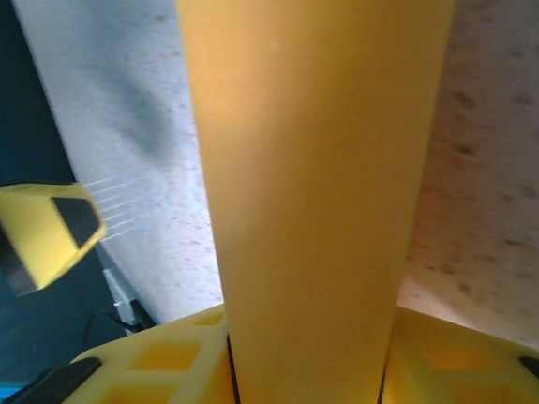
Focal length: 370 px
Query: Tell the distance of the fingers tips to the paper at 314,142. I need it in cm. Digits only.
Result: 6
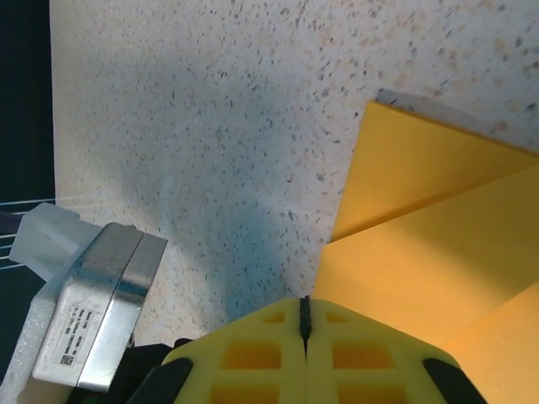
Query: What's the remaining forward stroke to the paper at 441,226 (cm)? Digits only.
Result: 3
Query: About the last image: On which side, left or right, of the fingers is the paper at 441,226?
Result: right
